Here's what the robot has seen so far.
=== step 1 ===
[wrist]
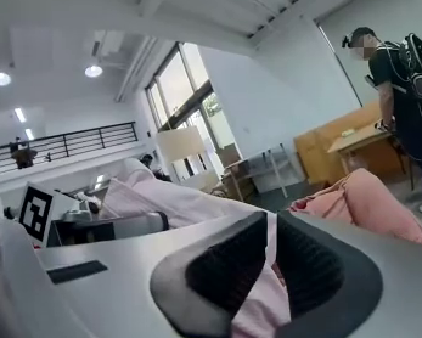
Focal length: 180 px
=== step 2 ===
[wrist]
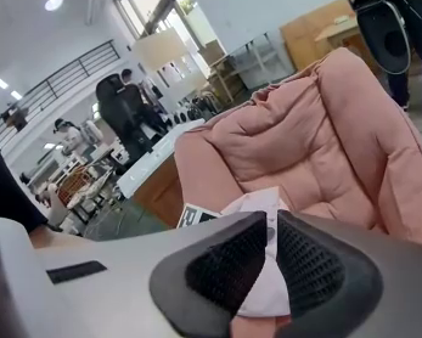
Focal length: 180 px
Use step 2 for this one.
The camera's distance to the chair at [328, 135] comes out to 43 centimeters.
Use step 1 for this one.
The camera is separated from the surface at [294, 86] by 253 centimeters.
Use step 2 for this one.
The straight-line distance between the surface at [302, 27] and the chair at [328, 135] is 236 centimeters.
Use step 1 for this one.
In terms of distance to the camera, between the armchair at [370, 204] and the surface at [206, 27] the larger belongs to the surface at [206, 27].
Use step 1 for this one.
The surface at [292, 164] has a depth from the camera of 292 centimeters.
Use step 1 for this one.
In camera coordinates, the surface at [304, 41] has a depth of 215 centimeters.
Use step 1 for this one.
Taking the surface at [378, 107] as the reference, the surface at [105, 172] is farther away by 442 centimeters.
